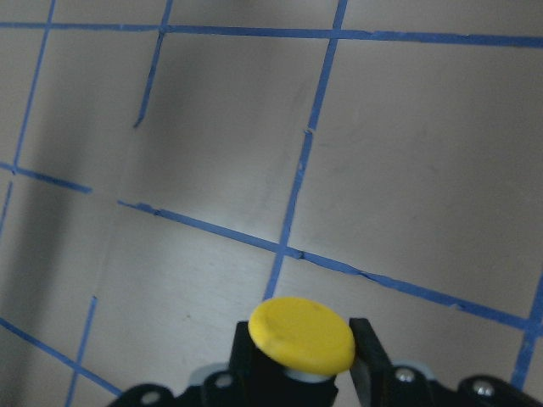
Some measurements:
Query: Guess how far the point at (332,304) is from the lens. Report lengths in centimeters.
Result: 40.2
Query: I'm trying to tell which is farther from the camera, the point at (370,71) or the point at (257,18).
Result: point at (257,18)
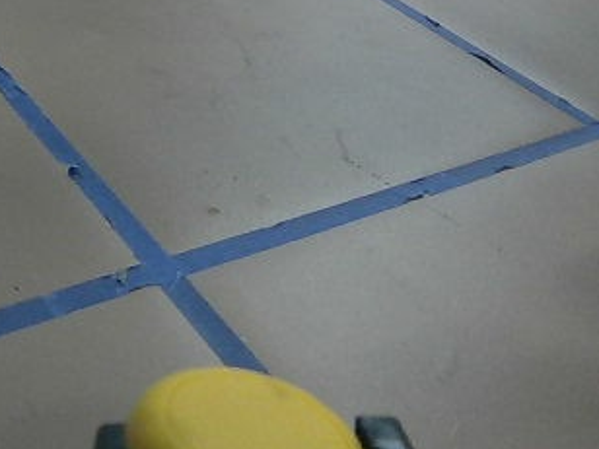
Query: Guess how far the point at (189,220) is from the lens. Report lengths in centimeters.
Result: 31.4
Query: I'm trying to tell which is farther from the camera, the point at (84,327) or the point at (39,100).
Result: point at (39,100)
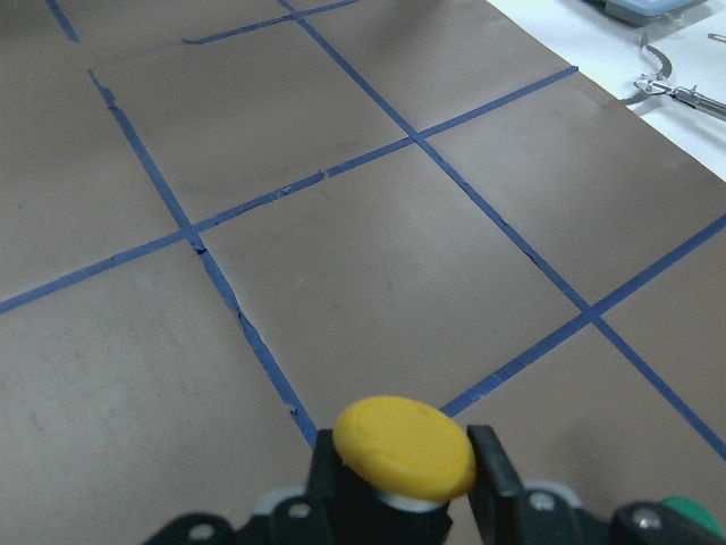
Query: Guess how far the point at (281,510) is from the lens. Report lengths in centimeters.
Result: 11.2
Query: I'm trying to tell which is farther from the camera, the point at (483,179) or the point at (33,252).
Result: point at (483,179)
